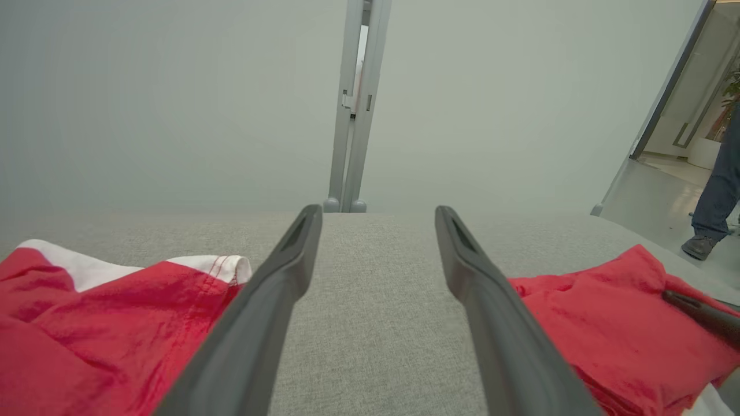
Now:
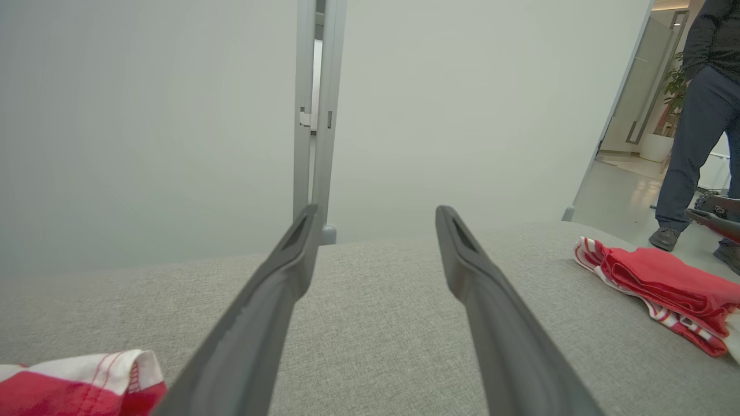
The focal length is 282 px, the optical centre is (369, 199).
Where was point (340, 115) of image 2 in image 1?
[378, 99]
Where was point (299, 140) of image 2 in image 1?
[339, 120]
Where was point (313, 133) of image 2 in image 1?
[353, 116]
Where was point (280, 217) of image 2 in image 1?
[317, 189]
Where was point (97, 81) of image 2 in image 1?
[174, 58]
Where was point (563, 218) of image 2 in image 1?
[591, 213]
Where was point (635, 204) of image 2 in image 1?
[675, 211]
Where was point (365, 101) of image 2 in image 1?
[402, 87]
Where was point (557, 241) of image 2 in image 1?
[572, 229]
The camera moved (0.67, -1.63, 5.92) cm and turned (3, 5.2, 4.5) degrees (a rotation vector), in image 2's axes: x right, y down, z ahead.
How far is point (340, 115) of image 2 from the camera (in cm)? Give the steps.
Same point in image 1: (378, 99)
Lens distortion: small
With the camera's turn undone = (378, 99) rotated by (-3, -5.2, -4.5) degrees = (345, 116)
Parallax in x = 345 - 340 = 5 px, too small to triangulate
Estimated depth ≈ 59.1 cm
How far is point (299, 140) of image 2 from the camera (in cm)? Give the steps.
Same point in image 1: (339, 120)
Lens distortion: small
With the camera's turn undone = (339, 120) rotated by (-3, -5.2, -4.5) degrees = (308, 138)
Parallax in x = 308 - 299 = 9 px, too small to triangulate
Estimated depth ≈ 58.6 cm
